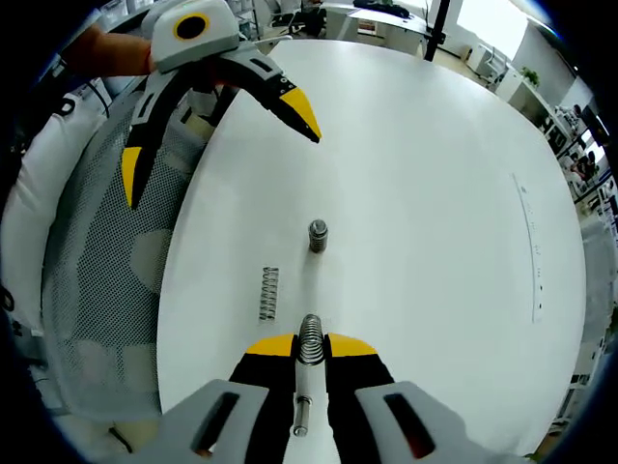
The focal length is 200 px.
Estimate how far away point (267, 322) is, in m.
0.189
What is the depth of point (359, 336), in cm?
18.4
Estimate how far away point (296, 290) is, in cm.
19.8
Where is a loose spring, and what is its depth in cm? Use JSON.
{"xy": [270, 292], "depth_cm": 19.6}
